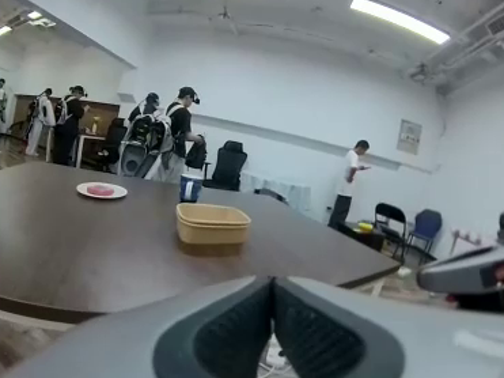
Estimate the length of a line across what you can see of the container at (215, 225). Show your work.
Physical span ≈ 17.1 cm
Edges: (177, 225), (250, 225)
Span in the image = 250 - 177 = 73 px
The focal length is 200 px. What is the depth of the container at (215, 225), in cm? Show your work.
Depth = focal length * physical span / span in the image = 200 * 17.1 / 73 = 46.8 cm
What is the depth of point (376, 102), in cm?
319.2
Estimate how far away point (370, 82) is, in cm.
316.5
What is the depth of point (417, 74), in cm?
289.0
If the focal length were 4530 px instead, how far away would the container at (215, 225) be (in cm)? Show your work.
Depth = focal length * physical span / span in the image = 4530 * 17.1 / 73 = 1061.1 cm
